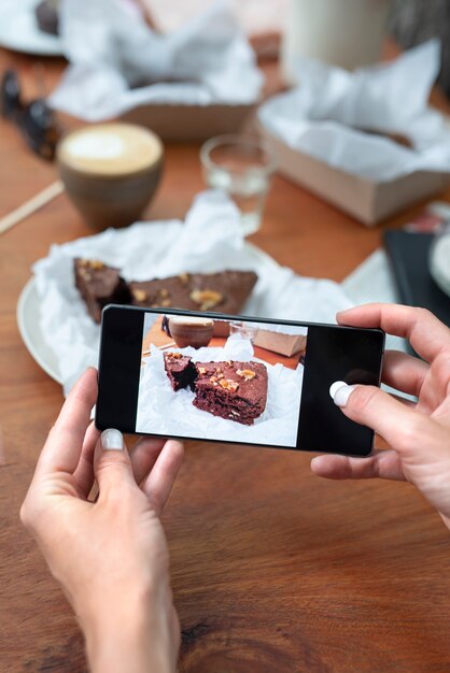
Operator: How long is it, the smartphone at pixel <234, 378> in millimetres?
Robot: 168 millimetres.
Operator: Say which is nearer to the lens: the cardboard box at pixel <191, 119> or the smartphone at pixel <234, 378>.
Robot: The smartphone.
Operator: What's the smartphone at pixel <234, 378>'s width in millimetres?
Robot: 76 millimetres.
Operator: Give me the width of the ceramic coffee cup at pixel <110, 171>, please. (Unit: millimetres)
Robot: 84 millimetres.
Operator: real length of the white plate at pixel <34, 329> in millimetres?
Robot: 181 millimetres.
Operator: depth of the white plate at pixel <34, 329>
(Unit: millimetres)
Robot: 793 millimetres.
